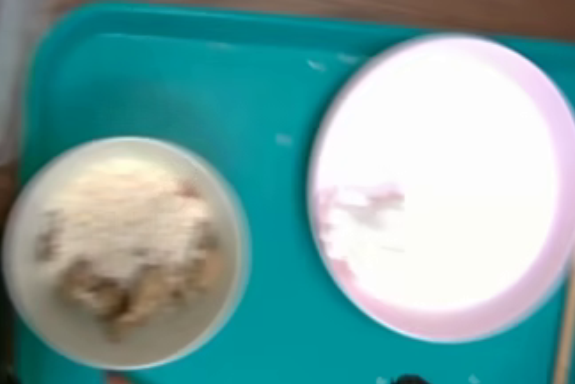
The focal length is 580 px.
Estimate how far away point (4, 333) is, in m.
0.33
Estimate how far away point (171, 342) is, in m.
0.31
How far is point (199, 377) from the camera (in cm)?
35.1
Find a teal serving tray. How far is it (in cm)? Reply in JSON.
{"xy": [212, 79], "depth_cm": 34.2}
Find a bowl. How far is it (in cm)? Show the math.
Position in the image: (176, 333)
Edge pixels: (2, 253), (247, 253)
Apparent size = 247 - 2 = 245 px
True size: about 12.6 cm
Distance = focal length * true size / apparent size = 580 * 12.6 / 245 = 29.8 cm
